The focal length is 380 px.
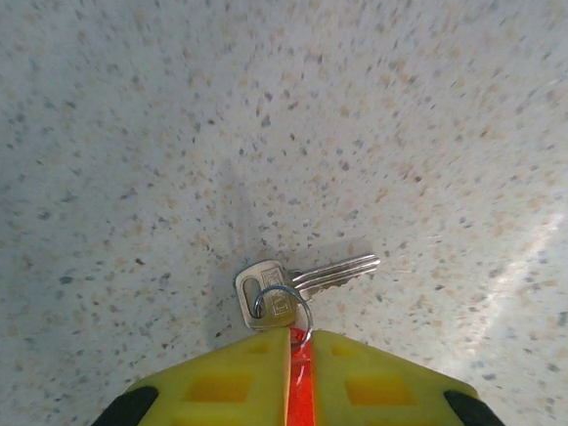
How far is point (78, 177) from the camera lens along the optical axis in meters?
0.149

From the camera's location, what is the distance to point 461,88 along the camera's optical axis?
0.140m

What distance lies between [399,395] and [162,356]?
0.101 meters

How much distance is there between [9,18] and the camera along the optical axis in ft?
0.509

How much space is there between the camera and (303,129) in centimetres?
14.4

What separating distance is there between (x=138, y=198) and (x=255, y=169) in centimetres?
4.6

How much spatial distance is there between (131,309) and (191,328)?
2.4cm

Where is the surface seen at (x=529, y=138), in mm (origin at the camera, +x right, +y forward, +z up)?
(91, 137, 28)

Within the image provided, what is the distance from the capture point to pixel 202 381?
2.76 inches

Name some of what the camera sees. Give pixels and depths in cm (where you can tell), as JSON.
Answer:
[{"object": "small silver key", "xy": [304, 280], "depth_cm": 13.9}, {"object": "thin wire keyring", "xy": [286, 306]}, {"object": "red tag", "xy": [299, 388]}]

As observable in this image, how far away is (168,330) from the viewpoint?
14.3 cm

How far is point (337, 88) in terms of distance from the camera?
14.4 cm

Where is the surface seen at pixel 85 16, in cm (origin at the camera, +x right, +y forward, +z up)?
(-8.0, 15.3, 7.9)

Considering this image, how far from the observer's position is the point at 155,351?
0.467 ft

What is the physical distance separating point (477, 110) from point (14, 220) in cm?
18.3
